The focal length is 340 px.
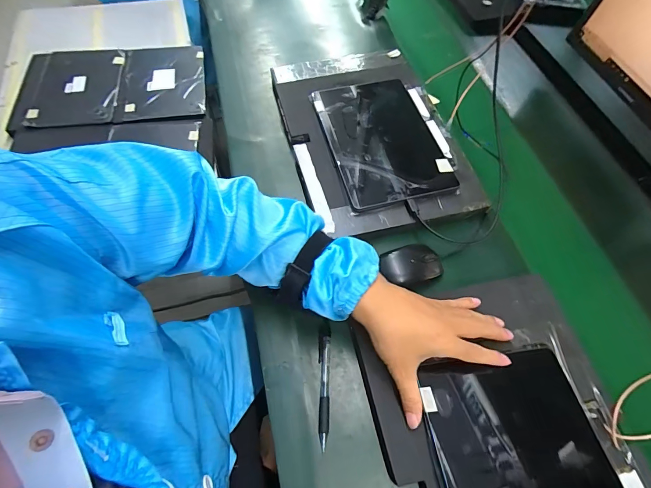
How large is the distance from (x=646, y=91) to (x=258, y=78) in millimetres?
694

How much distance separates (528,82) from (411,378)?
735 millimetres

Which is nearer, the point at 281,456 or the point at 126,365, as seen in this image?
the point at 126,365

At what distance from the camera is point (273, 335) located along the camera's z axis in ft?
1.408

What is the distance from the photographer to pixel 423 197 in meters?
0.502

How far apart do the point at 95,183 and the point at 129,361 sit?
0.478 ft

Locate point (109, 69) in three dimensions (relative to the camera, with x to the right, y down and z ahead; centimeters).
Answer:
(-49.1, -39.6, 77.4)

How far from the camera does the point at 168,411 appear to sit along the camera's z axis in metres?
0.330

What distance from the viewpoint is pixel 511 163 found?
77.1 cm

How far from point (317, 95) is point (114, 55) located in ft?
1.767

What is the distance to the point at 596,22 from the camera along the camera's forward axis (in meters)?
0.635

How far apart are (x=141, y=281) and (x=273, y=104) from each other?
0.435 m

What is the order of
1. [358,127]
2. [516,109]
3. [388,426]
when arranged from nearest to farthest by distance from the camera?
[388,426] → [358,127] → [516,109]

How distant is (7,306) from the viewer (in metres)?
0.189

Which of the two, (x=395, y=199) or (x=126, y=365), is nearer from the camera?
(x=126, y=365)

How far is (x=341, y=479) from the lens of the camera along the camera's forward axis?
0.367 m

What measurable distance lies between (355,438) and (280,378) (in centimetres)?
10.7

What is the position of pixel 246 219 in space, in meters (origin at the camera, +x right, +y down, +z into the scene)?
(-0.082, -0.025, 0.351)

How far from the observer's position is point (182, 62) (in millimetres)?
808

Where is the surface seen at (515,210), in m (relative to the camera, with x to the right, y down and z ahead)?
(0.437, -0.076, 0.782)

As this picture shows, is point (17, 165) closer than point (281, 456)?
Yes

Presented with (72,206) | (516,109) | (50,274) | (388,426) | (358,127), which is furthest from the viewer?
(516,109)

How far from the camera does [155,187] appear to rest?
318mm
